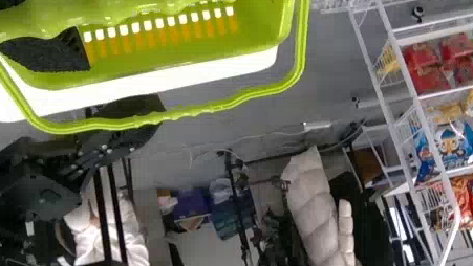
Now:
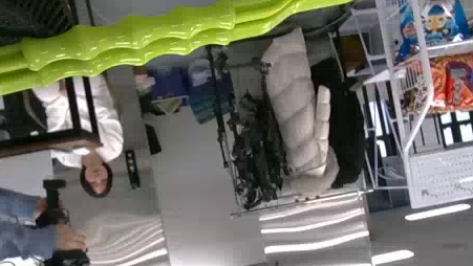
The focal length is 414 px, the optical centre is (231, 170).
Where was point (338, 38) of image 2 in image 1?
[352, 152]
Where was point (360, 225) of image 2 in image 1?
out of view
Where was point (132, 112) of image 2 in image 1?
[156, 230]
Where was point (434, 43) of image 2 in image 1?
[451, 163]
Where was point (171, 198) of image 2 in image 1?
out of view
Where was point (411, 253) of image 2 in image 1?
out of view
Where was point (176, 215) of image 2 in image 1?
out of view
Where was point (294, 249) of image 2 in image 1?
out of view
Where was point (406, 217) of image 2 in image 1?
out of view
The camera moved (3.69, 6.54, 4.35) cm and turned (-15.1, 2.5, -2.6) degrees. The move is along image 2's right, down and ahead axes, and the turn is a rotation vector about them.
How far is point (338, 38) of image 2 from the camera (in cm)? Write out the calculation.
In image 1: (352, 152)
Lens distortion: small
With the camera's turn undone = (352, 152) rotated by (15.1, -2.5, 2.6) degrees = (341, 45)
Disparity in y = 45 - 38 = 7 px, too small to triangulate
Depth ≈ 372.0 cm
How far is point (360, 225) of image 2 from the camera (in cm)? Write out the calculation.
In image 1: out of view, so can't triangulate
Depth ≈ 391.0 cm
